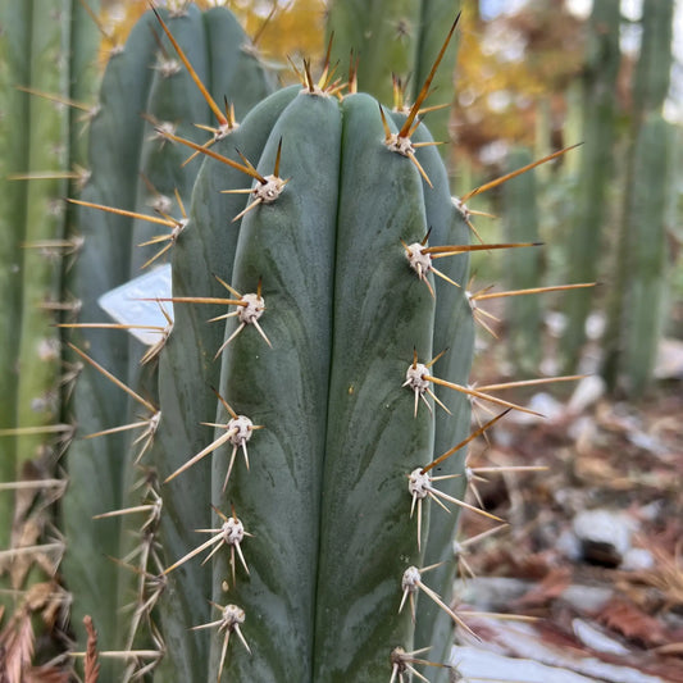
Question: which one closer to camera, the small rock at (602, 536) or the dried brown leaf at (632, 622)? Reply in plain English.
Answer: Closer: the dried brown leaf

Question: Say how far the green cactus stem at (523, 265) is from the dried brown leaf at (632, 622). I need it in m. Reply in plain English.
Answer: That's roughly 1.093 meters.

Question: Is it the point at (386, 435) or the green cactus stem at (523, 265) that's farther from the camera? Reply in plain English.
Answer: The green cactus stem at (523, 265) is the farther one.

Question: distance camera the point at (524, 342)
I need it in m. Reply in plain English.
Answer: It's about 1.944 meters away.

